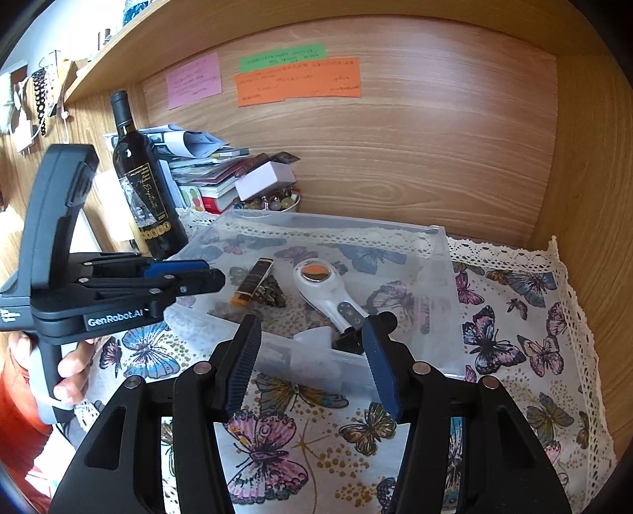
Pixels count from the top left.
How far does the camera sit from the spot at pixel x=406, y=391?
Around 68 mm
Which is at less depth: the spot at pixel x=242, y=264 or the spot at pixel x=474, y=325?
The spot at pixel x=474, y=325
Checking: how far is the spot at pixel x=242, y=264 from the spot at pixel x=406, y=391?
Around 280 mm
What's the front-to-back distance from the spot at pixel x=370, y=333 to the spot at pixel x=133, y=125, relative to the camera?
Around 142 mm
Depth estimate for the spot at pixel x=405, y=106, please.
Around 270 mm
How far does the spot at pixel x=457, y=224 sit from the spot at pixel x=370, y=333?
Around 334 mm
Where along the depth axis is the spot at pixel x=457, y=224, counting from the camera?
Around 343 mm
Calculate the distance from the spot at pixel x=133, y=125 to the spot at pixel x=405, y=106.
Around 394 mm
